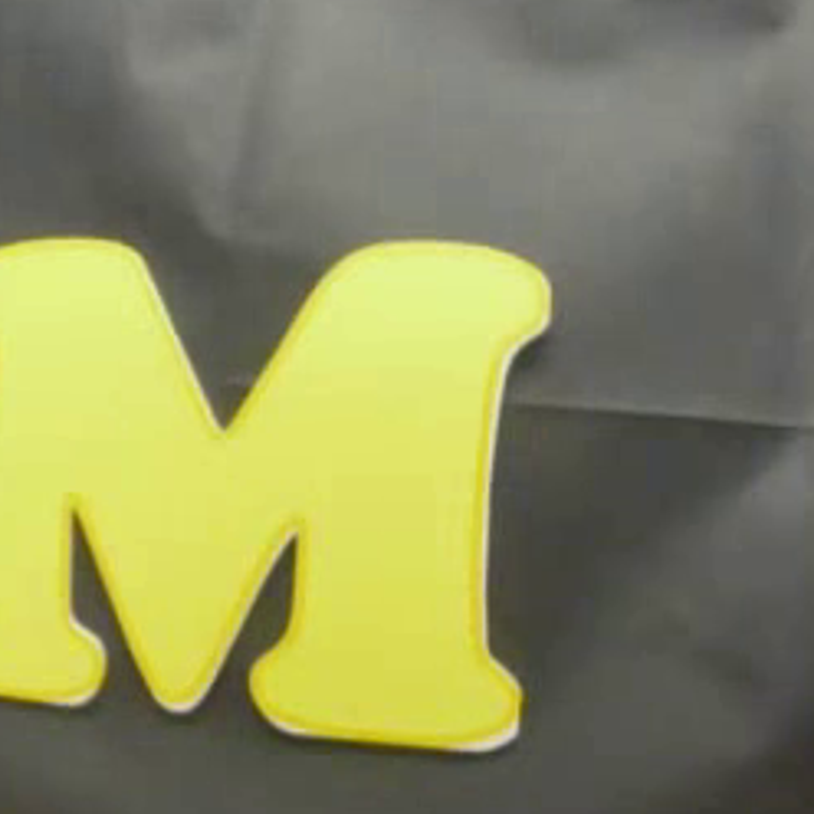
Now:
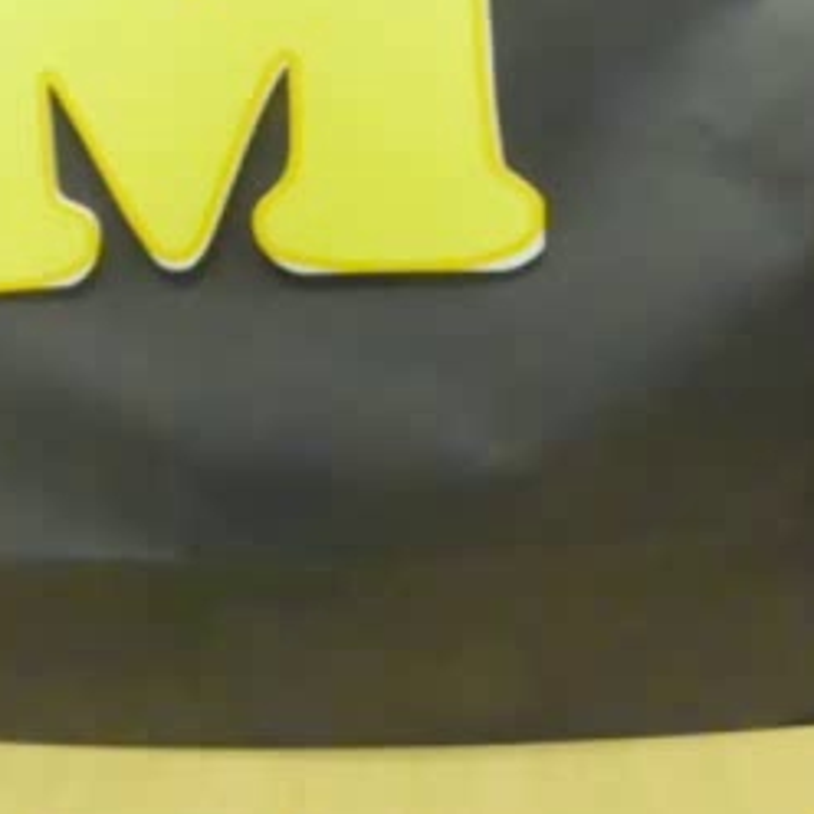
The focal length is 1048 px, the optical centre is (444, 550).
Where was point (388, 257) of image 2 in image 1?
[373, 729]
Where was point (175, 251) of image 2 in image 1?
[175, 693]
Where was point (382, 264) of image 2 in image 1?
[367, 734]
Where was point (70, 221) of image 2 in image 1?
[80, 645]
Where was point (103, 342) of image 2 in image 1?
[100, 761]
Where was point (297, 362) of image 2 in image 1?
[279, 809]
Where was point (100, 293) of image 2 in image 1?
[101, 717]
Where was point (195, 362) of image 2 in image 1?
[185, 796]
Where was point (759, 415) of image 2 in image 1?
out of view
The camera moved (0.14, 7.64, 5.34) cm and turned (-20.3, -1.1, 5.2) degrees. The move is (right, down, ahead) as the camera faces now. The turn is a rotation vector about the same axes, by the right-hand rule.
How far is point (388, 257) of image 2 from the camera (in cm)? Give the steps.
In image 1: (373, 729)
Lens distortion: too large to triangulate
Estimated depth ≈ 51.7 cm
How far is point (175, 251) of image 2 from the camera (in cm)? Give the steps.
In image 1: (175, 693)
Lens distortion: too large to triangulate
Estimated depth ≈ 52.1 cm
